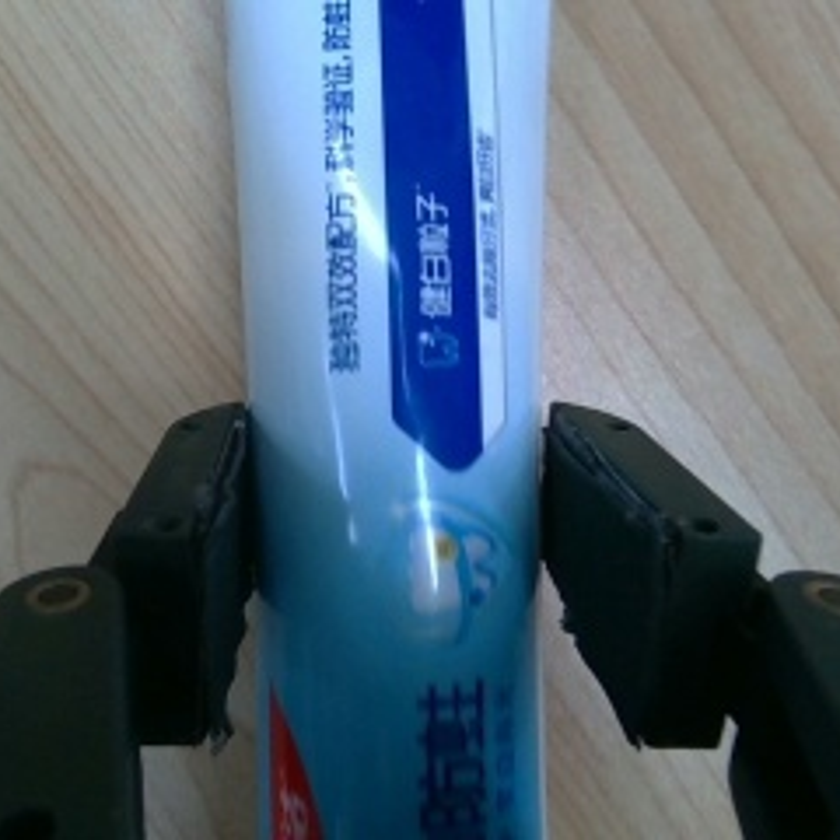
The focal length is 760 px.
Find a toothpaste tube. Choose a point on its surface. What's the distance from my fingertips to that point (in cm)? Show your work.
Where the fingertips would meet: at (391, 463), depth: about 11.2 cm
Toothpaste tube: at (386, 89), depth: about 8.0 cm
Forward = object depth - fingertip depth = 8.0 - 11.2 = -3.2 cm
Right of the fingertips: about -0.3 cm
Down from the fingertips: about -4.1 cm
Total distance = sqrt(forward^2 + right^2 + down^2) = sqrt((-3.2)^2 + (-0.3)^2 + (-4.1)^2) = 5.2 cm
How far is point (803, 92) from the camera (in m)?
0.123
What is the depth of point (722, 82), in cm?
12.3
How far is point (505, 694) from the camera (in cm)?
8.3
